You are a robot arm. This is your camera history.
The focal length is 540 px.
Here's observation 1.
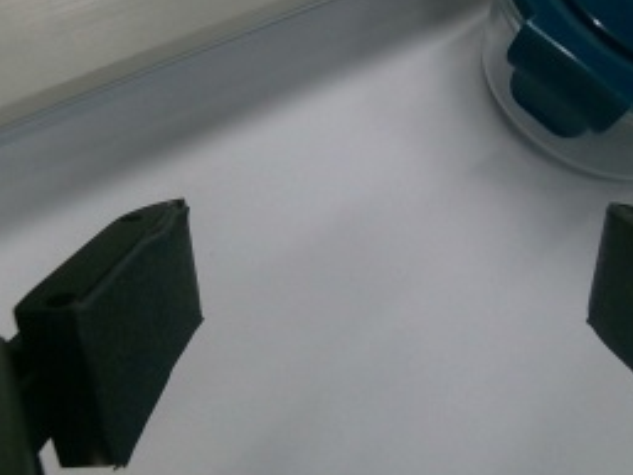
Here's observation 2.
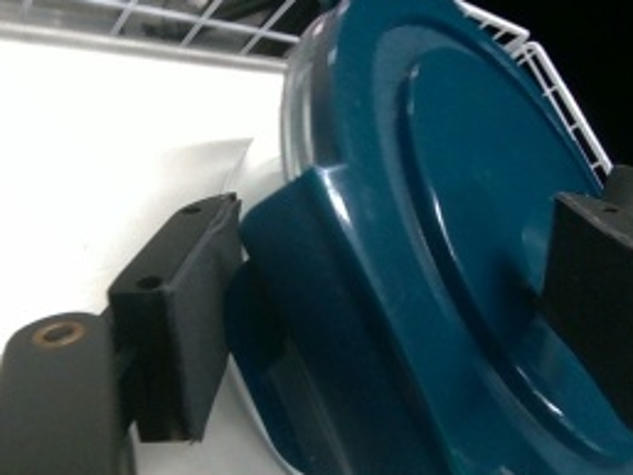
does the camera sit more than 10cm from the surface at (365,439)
Nope
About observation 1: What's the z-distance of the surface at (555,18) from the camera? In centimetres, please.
The surface at (555,18) lies at roughly 19.4cm from the camera.
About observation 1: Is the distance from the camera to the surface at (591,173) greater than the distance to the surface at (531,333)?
Yep
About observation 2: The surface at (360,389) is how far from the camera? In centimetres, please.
Measured from the camera, the surface at (360,389) is 8.7cm away.
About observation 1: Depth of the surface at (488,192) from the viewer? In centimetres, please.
The distance between the lens and the surface at (488,192) is 24.0cm.
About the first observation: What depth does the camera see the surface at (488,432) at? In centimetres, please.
By my estimate, the surface at (488,432) is 19.0cm from the camera.
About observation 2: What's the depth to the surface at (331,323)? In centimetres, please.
From the lens, the surface at (331,323) is about 8.9cm away.
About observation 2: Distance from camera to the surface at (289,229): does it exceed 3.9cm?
Yep
